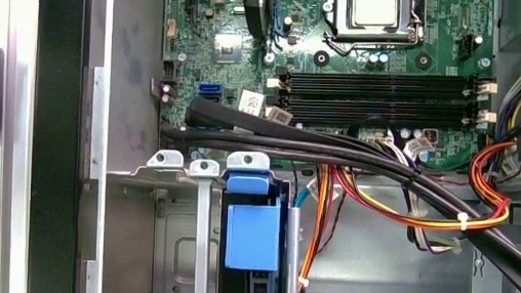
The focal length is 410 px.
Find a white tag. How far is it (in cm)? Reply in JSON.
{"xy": [251, 101], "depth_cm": 23.7}
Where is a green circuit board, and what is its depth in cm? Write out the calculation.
Position in the image: (459, 7)
Edges: (164, 39), (492, 39)
Size in pixels = 492 - 164 = 328 px
Physical size ≈ 24.5 cm
Distance from the camera = focal length · physical size / size in pixels = 410 · 24.5 / 328 = 30.6 cm
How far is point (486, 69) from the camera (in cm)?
29.5
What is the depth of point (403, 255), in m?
0.314
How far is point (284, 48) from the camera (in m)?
0.305
